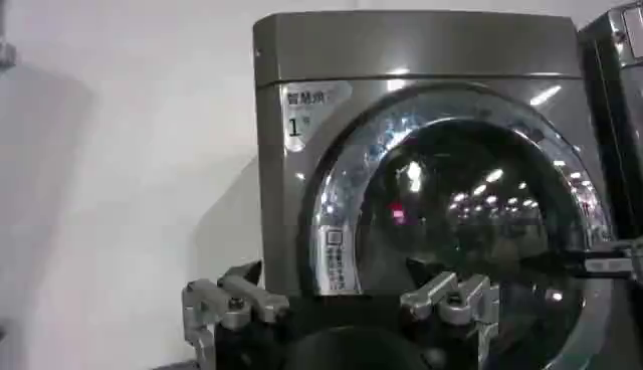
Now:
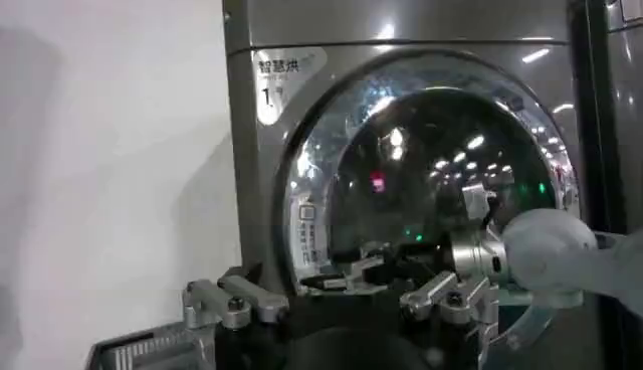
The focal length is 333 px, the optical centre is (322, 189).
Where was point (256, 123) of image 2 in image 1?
[283, 149]
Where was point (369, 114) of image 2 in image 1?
[392, 143]
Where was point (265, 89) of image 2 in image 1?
[292, 119]
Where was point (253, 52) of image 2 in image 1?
[282, 85]
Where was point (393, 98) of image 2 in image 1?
[415, 127]
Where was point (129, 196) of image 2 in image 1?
[147, 228]
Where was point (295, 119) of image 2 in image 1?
[321, 147]
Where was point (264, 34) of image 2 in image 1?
[292, 68]
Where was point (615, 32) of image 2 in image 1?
[627, 68]
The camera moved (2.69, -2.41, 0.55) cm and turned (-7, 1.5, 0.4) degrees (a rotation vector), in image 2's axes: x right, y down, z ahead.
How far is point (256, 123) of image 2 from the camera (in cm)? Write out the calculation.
In image 1: (283, 149)
Lens distortion: small
Corrected for the turn = (283, 149) rotated by (7, -1.5, -0.4) degrees = (273, 107)
Parallax in x = 273 - 256 = 17 px
Pixels from centre = 273 - 322 = -49 px
Depth = (focal length · move right - pixels from centre · move ahead) / parallax = (333 · 2.69 - (-49) · 0.55) / 17 = (895.77 - (-26.95)) / 17 = 922.72 / 17 = 54.3 cm
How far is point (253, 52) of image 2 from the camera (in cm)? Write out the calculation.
In image 1: (282, 85)
Lens distortion: small
Corrected for the turn = (282, 85) rotated by (7, -1.5, -0.4) degrees = (270, 38)
Parallax in x = 270 - 253 = 17 px
Pixels from centre = 270 - 322 = -52 px
Depth = (focal length · move right - pixels from centre · move ahead) / parallax = (333 · 2.69 - (-52) · 0.55) / 17 = (895.77 - (-28.6)) / 17 = 924.37 / 17 = 54.4 cm
